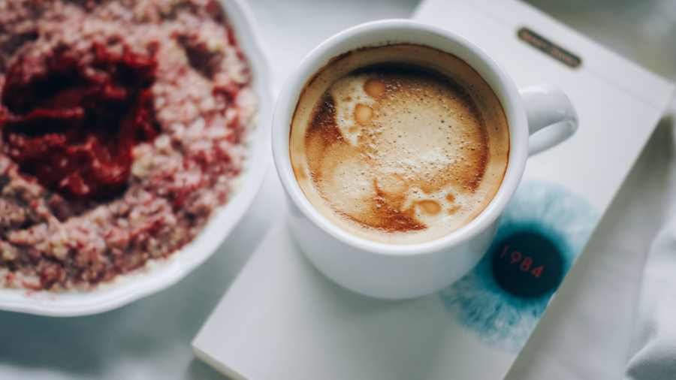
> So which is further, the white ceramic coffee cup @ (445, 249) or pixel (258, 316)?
Pixel (258, 316).
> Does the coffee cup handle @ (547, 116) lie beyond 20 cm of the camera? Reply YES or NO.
YES.
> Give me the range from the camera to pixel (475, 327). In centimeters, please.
About 42.9 cm.
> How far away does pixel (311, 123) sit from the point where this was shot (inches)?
About 15.3 in.
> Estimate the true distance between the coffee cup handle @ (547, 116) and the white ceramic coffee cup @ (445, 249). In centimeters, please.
About 6.3 cm.
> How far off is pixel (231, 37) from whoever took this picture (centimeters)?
About 47.7 cm.
